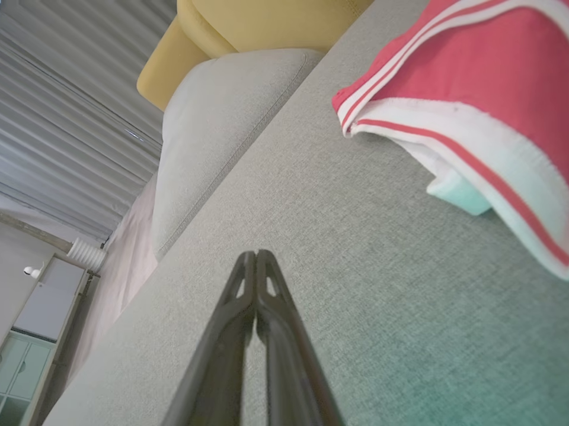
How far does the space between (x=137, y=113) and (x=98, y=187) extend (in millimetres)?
1046

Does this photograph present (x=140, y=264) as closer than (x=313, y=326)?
No

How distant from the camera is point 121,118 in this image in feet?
10.474

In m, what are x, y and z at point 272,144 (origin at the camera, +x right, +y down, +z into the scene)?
(-0.013, -0.075, 0.328)

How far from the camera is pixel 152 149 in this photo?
343.4 cm

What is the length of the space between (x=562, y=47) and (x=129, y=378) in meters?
0.365

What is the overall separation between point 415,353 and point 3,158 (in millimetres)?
4330

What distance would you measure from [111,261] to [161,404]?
3045 mm

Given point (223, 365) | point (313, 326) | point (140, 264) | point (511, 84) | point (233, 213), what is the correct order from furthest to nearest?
point (140, 264)
point (233, 213)
point (313, 326)
point (511, 84)
point (223, 365)

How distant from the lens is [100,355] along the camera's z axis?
1.239ft

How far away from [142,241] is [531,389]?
2455 mm

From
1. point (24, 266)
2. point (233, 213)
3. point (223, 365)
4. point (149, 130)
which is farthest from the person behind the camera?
point (149, 130)

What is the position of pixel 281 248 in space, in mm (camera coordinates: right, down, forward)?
(-2, 26, 207)

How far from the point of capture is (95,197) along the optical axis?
3.456 m

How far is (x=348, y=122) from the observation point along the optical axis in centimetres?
20.0

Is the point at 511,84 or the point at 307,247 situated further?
the point at 307,247

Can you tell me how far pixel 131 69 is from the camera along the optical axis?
3.047 metres

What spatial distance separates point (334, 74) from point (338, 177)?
15.9cm

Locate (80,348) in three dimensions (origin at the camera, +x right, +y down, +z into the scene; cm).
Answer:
(-153.3, 102.1, 195.4)

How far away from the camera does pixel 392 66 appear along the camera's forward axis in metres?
0.173

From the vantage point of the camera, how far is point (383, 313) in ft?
0.449

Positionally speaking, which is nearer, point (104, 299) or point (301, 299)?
point (301, 299)

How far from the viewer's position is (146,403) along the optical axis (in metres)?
0.221
